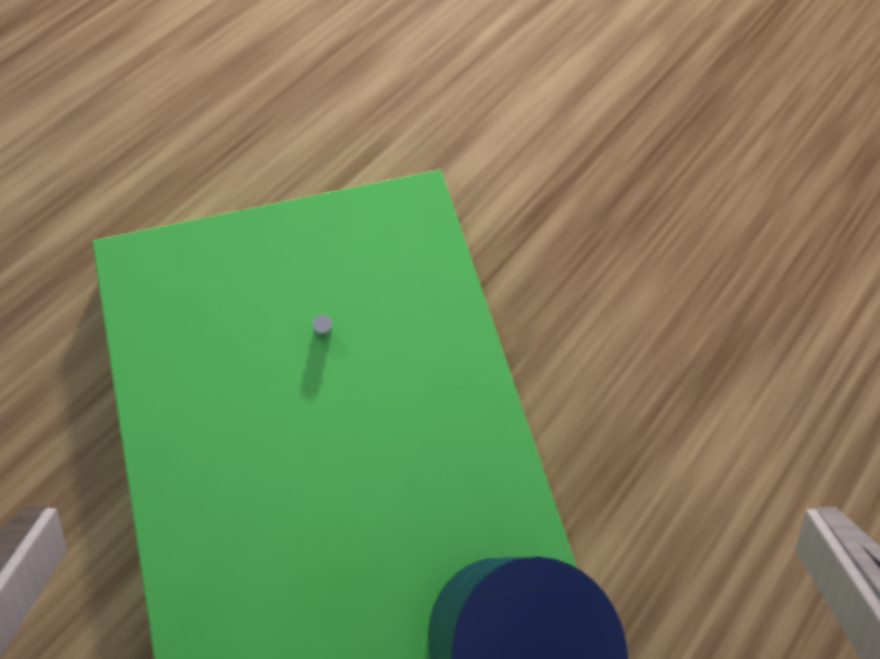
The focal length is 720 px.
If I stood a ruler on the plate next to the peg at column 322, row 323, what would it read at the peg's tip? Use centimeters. 0.8 cm
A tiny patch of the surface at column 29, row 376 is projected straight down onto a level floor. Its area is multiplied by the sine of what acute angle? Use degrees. 90°
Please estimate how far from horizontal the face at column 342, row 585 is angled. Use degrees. 0°
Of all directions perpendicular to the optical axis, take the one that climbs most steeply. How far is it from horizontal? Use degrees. 19°
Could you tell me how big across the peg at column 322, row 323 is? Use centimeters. 0.5 cm
